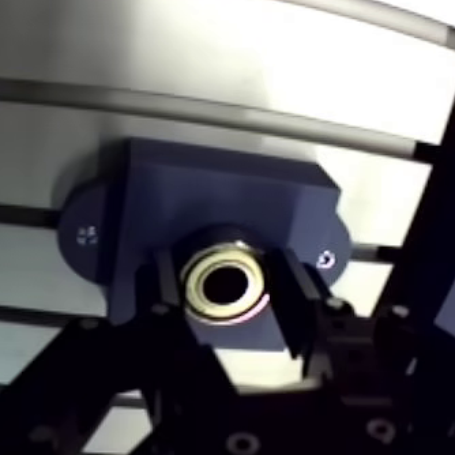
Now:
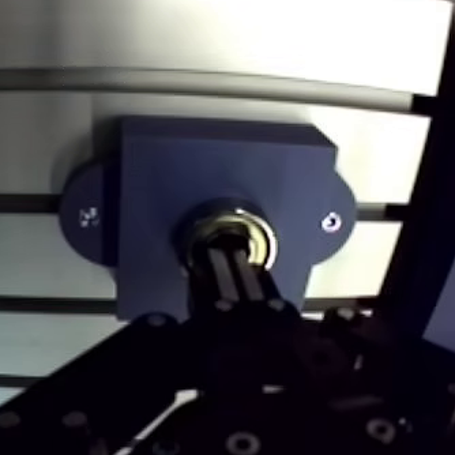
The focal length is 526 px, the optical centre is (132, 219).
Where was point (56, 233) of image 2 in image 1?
[52, 248]
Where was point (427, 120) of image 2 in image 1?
[428, 167]
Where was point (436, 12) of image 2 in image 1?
[448, 63]
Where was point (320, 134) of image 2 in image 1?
[323, 172]
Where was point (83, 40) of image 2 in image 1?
[100, 59]
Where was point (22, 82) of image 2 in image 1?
[33, 94]
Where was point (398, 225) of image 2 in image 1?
[389, 267]
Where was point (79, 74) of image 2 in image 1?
[91, 92]
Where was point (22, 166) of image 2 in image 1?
[25, 179]
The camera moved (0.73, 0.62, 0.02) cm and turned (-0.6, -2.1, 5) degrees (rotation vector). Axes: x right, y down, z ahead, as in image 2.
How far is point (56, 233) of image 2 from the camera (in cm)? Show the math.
In image 1: (52, 248)
Lens distortion: small
Corrected for the turn = (52, 248) rotated by (0.6, 2.1, -5) degrees = (74, 248)
Parallax in x = 74 - 56 = 18 px
Pixels from centre = 74 - 132 = -58 px
Depth = (focal length * move right - pixels from centre * move ahead) / parallax = (526 * 0.73 - (-58) * 0.02) / 18 = (383.98 - (-1.16)) / 18 = 385.14 / 18 = 21.4 cm
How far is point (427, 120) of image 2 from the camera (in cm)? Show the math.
In image 1: (428, 167)
Lens distortion: too large to triangulate
Depth by eye: about 19.0 cm
